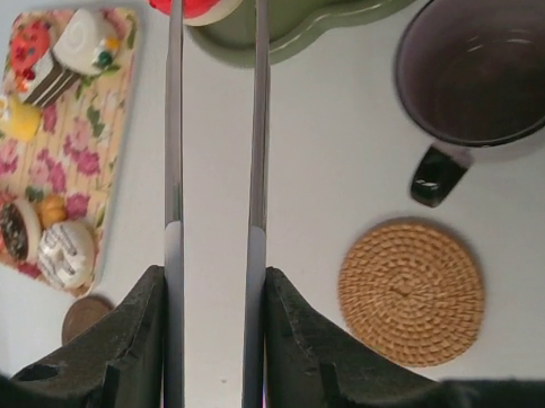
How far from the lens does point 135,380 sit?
0.217 feet

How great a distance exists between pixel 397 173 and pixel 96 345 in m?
0.302

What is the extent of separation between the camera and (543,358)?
0.307 m

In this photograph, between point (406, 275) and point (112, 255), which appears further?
point (112, 255)

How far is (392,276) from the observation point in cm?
34.7

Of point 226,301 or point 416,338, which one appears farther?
point 226,301

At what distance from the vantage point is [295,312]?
103 mm

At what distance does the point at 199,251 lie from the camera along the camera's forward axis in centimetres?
43.1

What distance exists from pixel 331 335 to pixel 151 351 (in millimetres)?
34

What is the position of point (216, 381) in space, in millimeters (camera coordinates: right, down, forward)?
(-49, 154, 413)

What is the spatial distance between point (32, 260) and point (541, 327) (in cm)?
47.8

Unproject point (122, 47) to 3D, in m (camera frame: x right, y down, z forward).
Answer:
(-0.153, -0.158, 0.485)

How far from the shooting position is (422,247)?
0.339 metres

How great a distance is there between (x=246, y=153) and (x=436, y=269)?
0.578ft

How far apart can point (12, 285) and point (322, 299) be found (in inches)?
15.48

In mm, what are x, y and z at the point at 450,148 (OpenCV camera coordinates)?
(94, -30, 271)

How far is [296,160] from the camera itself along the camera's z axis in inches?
15.50

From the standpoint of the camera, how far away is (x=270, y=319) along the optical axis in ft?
0.350

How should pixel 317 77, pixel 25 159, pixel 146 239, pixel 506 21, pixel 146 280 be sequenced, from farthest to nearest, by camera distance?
pixel 25 159
pixel 146 239
pixel 317 77
pixel 506 21
pixel 146 280

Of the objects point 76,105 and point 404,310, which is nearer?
point 404,310

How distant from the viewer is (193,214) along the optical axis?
436 millimetres

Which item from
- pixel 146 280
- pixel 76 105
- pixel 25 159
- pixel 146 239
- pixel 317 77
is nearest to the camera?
pixel 146 280

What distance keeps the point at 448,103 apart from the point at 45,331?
46.6cm
